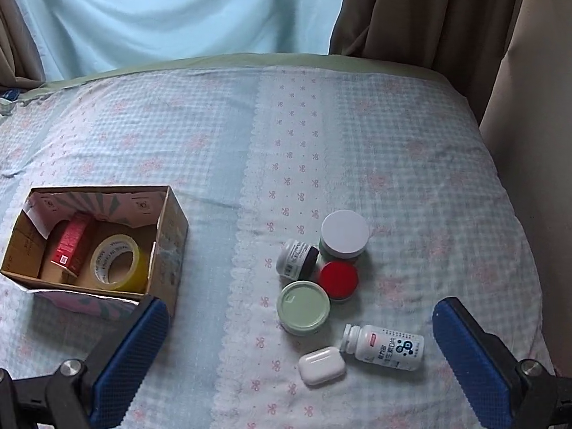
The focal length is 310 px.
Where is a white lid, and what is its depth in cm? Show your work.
Location: (344, 230)
Edge pixels: (321, 224), (366, 243)
Size in the image = √((366 - 321)² + (243 - 224)²) = 49 px
True size ≈ 6.8 cm
Distance = focal length · true size / size in the image = 310 · 6.8 / 49 = 43.0 cm
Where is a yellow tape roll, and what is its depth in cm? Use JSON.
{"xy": [114, 246], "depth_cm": 44.7}
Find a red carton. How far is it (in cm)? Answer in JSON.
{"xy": [74, 244], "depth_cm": 43.1}
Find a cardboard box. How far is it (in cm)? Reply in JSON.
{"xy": [148, 214], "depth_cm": 46.6}
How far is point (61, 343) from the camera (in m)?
0.370
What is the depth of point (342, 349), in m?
0.373
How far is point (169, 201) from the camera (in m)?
0.421
